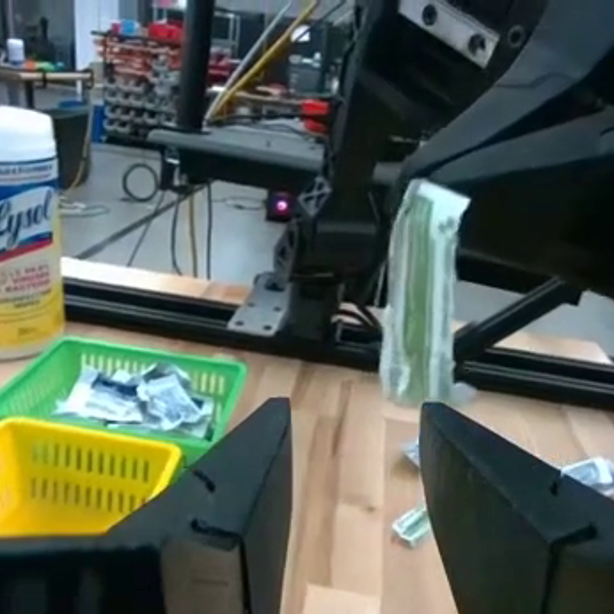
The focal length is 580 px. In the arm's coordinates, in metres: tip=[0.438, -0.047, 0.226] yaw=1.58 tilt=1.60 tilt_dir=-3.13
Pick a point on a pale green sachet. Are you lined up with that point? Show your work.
Pale green sachet: at (421, 291)
Where the gripper would land if lowered vertically: (363, 424)
Offset right in the image: about 0.006 m
Offset up in the image: about 0.004 m
Image right, in the arm's axes = (cos(yaw), sin(yaw)) = (cos(1.58), sin(1.58)) = (-0.009, 1.000)
Image up, in the arm's axes = (-sin(yaw), cos(yaw)) = (-1.000, -0.009)
Move = offset right * image right + offset up * image up = 0.006 * (-0.009, 1.000) + 0.004 * (-1.000, -0.009) = (-0.004, 0.006) m
New position = tip + move = (0.438, -0.047) + (-0.004, 0.006) = (0.434, -0.041) m
Length of the move = sqrt((-0.004)^2 + 0.006^2) = 0.007 m
Lined up (within 0.02 m)? 0.007 < 0.02, so yes
